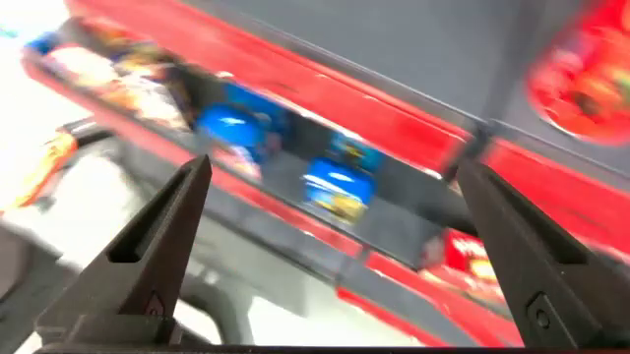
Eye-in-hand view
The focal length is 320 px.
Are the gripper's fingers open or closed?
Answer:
The gripper's fingers are open, with a wide gap between them.
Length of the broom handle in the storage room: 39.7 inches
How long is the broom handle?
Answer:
The broom handle is 39.7 inches long.
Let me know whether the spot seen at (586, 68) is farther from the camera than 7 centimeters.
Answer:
Yep
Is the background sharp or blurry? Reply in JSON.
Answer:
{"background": "blurry"}
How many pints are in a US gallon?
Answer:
There are 8 pints in a US gallon.
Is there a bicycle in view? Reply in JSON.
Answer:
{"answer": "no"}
